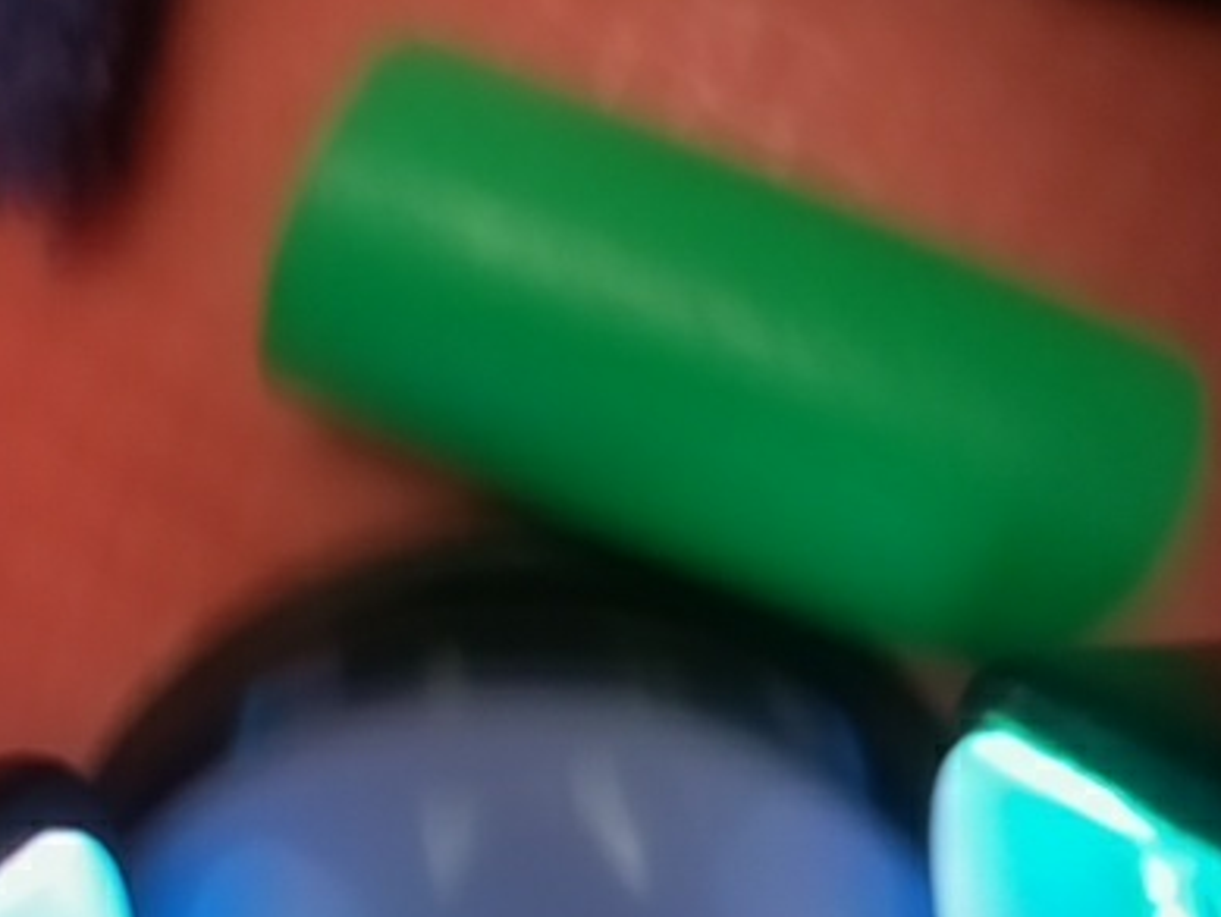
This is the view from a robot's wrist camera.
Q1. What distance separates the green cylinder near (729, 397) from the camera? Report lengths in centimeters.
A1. about 7.0 centimeters

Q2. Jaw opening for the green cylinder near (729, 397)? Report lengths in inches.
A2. about 1.1 inches

